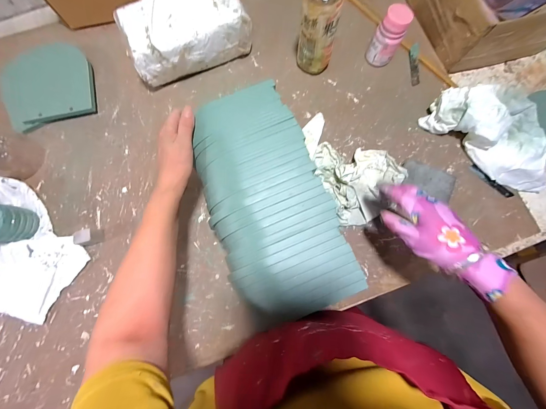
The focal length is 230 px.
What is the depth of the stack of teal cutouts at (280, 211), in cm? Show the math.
Opposite edges: (225, 95), (312, 312)
True size parallel to the image plane ~ 33.4 cm
Size in pixels = sqrt((312 - 225)**2 + (312 - 95)**2) = 234 px
Depth = focal length * true size / size in pixels = 230 * 33.4 / 234 = 32.8 cm
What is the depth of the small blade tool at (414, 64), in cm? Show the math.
Opposite edges: (413, 44), (414, 86)
True size parallel to the image plane ~ 9.6 cm
Size in pixels = sqrt((414 - 413)**2 + (86 - 44)**2) = 42 px
Depth = focal length * true size / size in pixels = 230 * 9.6 / 42 = 52.6 cm
